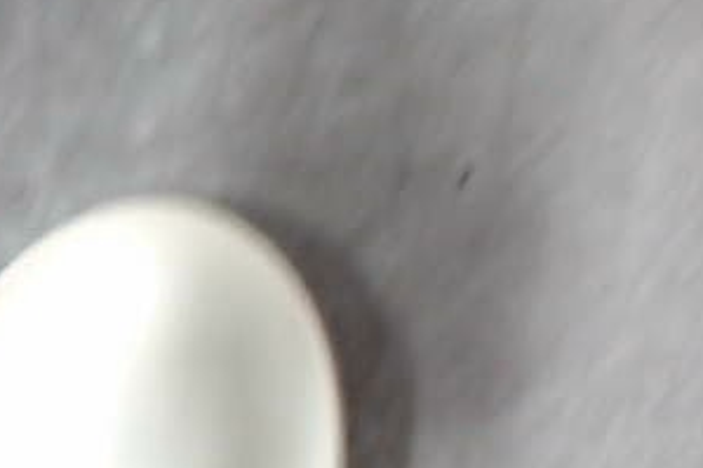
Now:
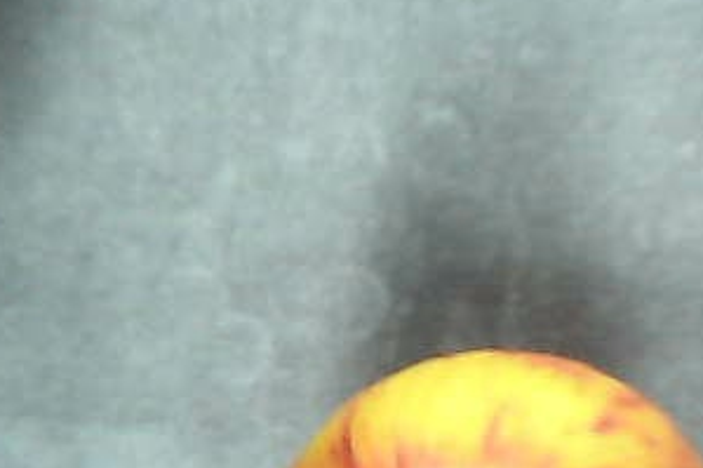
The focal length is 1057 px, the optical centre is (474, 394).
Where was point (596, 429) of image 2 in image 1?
out of view
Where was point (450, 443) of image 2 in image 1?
out of view
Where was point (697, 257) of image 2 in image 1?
out of view
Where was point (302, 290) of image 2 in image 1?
out of view
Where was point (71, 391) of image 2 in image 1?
out of view
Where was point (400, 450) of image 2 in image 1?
out of view
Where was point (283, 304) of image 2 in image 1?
out of view
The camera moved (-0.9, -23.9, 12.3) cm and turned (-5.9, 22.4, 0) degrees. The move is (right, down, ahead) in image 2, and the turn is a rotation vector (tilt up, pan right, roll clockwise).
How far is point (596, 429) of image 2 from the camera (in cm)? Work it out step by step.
Same point in image 1: out of view, so can't triangulate
Depth by eye ≈ 13.4 cm
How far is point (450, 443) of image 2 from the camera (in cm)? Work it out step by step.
Same point in image 1: out of view, so can't triangulate
Depth by eye ≈ 13.5 cm
